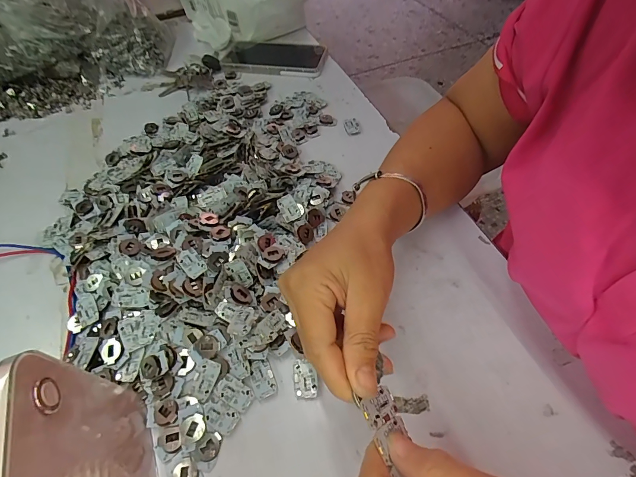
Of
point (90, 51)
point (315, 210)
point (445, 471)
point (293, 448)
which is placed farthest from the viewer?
point (90, 51)

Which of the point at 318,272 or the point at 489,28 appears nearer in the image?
the point at 318,272

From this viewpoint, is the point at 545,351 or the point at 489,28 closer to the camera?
the point at 545,351

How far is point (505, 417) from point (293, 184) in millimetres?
288

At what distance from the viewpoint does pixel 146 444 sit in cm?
25.2

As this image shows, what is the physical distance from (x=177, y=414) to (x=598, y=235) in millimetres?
299

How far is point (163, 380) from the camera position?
0.890ft

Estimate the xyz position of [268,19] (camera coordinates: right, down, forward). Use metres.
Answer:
(-0.079, -0.350, 0.542)

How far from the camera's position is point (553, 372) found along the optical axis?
0.269m

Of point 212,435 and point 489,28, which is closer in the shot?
point 212,435

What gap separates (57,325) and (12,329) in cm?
4.4

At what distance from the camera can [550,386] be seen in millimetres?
262

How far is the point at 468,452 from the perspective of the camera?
0.790 ft

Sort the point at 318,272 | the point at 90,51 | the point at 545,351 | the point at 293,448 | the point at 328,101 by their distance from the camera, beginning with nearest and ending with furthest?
the point at 318,272, the point at 293,448, the point at 545,351, the point at 328,101, the point at 90,51

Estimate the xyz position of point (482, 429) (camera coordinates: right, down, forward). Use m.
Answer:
(0.120, 0.140, 0.249)

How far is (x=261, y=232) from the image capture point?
0.332 metres

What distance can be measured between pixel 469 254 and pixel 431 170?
95mm

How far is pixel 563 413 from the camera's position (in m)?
0.252

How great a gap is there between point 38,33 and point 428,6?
7.444 feet

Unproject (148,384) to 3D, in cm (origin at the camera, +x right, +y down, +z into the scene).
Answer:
(-13.6, 11.7, 27.3)

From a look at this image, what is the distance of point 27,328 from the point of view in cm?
31.5

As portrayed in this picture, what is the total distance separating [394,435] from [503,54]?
0.295m

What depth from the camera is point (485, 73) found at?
1.068 feet
